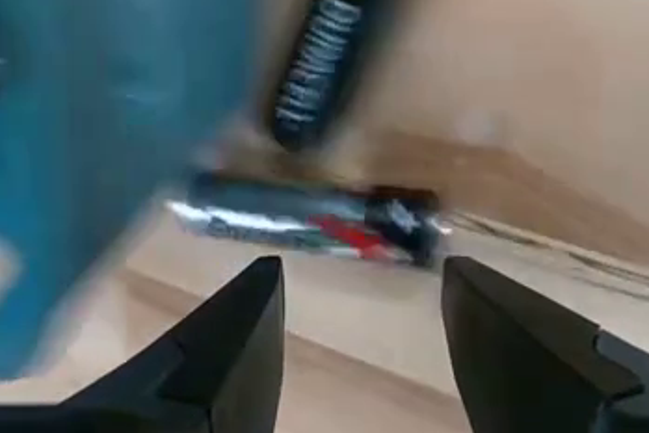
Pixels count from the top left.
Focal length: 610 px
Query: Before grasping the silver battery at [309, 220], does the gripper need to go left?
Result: yes
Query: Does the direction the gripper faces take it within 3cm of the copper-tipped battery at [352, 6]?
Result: no
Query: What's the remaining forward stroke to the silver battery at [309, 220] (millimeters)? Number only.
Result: 9
